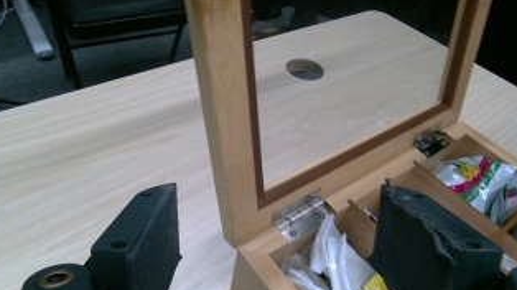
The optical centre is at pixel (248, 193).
> Locate the hinge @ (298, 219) in 3D relative to the camera. Output x, y, z in cm, where the axes are x right, y down, z forward.
[3.0, 1.6, 21.2]
